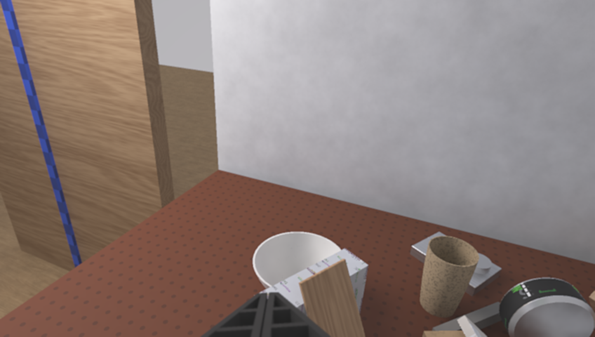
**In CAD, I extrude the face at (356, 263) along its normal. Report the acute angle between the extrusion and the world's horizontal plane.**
~90 deg

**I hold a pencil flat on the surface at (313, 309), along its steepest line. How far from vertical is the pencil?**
~28 deg

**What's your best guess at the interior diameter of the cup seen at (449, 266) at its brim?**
~54 millimetres

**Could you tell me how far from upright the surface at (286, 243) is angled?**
~25 deg

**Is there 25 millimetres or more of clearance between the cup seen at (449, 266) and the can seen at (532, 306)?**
yes

